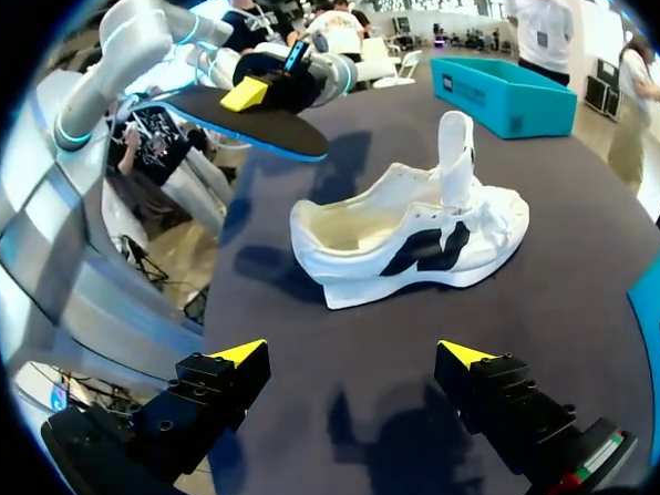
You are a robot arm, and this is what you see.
- How much farther than pixel (212,373) is the insole near (244,124) from the camera? (Unit: cm) Answer in JSON.
- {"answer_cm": 8.0}
- Quick sanity check: the shoe near (410,243) more than 40 centimetres out from the camera? Answer in JSON.
- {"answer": false}
- Depth-wise, which is further back, pixel (424,301) or pixel (396,143)? Answer in JSON.
- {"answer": "pixel (396,143)"}
- What's the length of the vector from the insole near (244,124) to the shoe near (410,243)? (Unit: cm) Answer in JSON.
- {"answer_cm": 17.0}
- Which one is more in the foreground, pixel (484,300) or pixel (532,215)? Answer in JSON.
- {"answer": "pixel (484,300)"}
- How far does pixel (507,193) lie from the point of view of this shot? (Unit: cm) Answer in JSON.
- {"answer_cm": 19.7}
- How far is pixel (451,280) from me, looking through this camera? (Unit: cm) Answer in JSON.
- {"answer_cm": 22.9}
